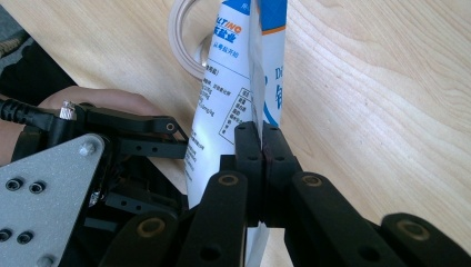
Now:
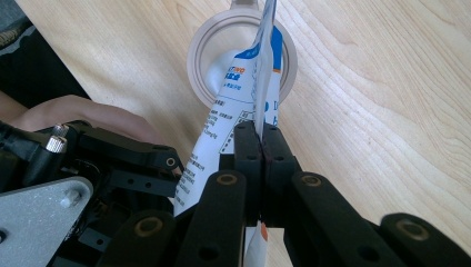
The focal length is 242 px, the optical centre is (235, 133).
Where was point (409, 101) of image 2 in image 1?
[402, 57]
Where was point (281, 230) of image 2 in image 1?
hidden
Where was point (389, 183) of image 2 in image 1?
[391, 142]
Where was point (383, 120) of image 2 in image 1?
[378, 79]
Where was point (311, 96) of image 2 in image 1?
[301, 63]
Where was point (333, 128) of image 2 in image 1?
[328, 93]
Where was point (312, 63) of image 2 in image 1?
[299, 31]
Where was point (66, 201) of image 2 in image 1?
moved
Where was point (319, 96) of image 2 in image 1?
[309, 62]
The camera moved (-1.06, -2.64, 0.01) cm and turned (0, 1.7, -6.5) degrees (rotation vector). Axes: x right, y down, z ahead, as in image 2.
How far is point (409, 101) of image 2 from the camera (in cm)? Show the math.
Same point in image 1: (402, 57)
Lens distortion: small
Without the rotation = (402, 57) rotated by (0, -1.7, 6.5) degrees = (399, 77)
Shift in y = 77 - 101 = -24 px
Pixels from centre = 77 - 133 = -56 px
Depth = (focal length * move down - pixels from centre * move ahead) / shift = (242 * (-2.64) - (-56) * 0.01) / (-24) = (-638.88 - (-0.56)) / (-24) = -638.32 / (-24) = 26.6 cm
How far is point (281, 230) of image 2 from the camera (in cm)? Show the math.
Same point in image 1: hidden, so can't triangulate
Estimated depth ~ 27.0 cm
